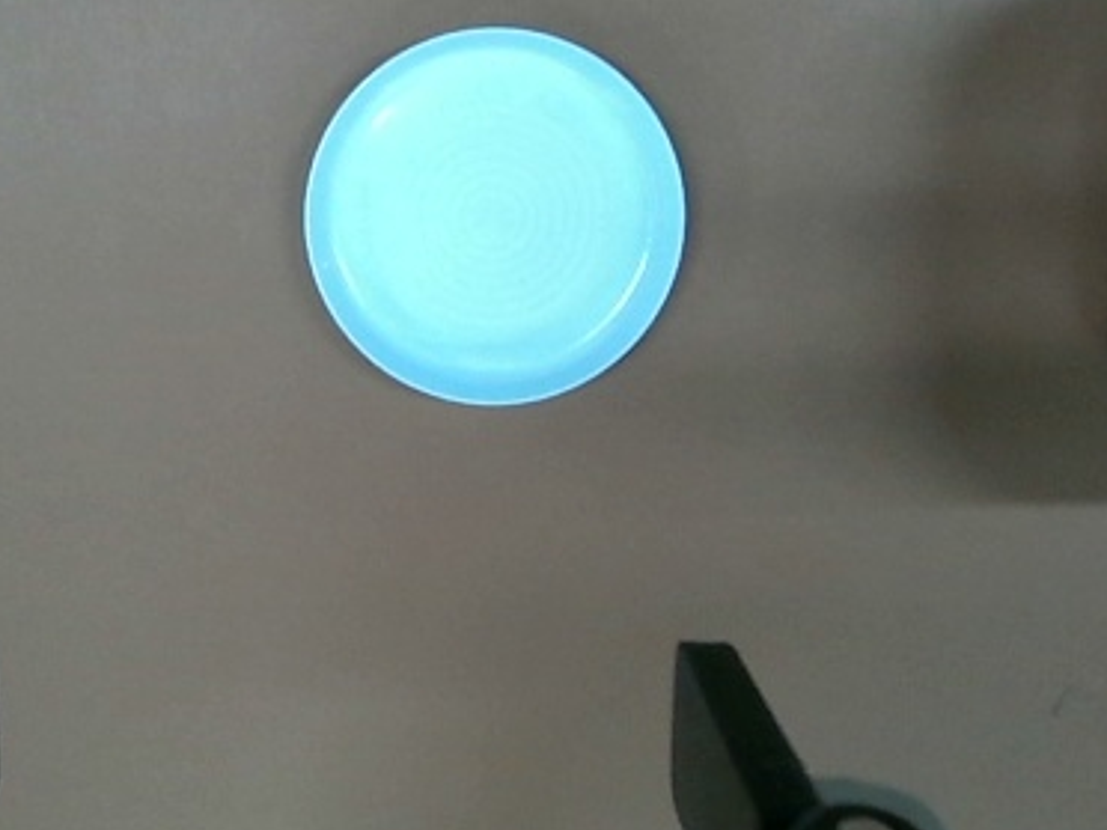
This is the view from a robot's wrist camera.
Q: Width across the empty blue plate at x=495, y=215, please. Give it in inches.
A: 7.4 inches.
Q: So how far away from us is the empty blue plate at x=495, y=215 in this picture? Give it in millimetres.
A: 582 millimetres.
